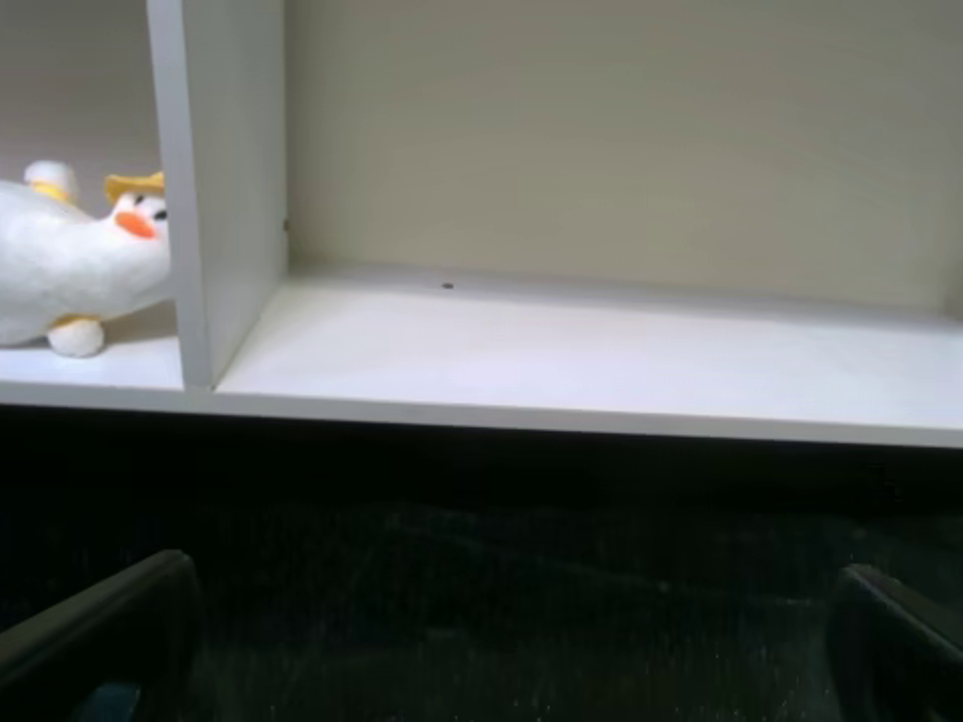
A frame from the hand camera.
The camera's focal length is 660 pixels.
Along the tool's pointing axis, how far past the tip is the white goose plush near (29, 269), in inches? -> 7.1 inches
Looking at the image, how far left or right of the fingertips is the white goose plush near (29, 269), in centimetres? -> 22.6 centimetres to the left
